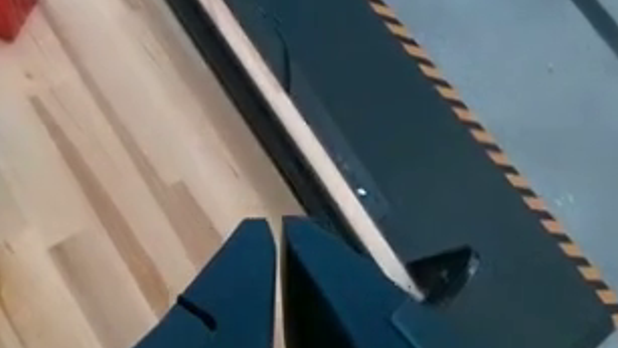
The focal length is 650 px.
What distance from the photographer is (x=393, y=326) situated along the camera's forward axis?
0.070m

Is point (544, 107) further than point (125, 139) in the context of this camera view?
Yes

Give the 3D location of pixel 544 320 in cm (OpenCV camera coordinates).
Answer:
(50.0, 31.5, 152.2)

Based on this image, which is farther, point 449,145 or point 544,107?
point 544,107

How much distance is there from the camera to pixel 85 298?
1.514 ft

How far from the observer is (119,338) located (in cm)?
46.3

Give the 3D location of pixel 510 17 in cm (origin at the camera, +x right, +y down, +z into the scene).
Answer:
(51.1, -40.8, 175.3)

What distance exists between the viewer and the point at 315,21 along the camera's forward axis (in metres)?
1.554

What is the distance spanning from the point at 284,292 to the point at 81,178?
1.390 ft

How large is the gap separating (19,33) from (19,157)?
10.6cm

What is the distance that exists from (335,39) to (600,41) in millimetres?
750

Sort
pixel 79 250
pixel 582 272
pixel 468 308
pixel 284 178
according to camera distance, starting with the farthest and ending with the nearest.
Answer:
pixel 582 272, pixel 468 308, pixel 284 178, pixel 79 250

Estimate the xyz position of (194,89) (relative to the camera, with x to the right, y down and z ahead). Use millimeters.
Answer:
(-95, -70, 529)

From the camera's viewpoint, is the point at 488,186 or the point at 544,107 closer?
the point at 488,186

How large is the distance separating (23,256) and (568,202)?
4.741 feet

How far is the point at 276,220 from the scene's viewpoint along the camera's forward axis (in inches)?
20.52

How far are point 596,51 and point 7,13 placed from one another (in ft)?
5.490

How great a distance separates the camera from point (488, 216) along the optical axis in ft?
5.080

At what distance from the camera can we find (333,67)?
60.34 inches

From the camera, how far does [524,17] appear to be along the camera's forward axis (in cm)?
176.7

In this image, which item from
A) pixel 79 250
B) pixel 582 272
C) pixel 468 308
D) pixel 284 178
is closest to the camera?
pixel 79 250

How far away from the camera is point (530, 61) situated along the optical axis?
1733 millimetres

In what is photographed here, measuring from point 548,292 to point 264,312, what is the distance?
5.192 ft
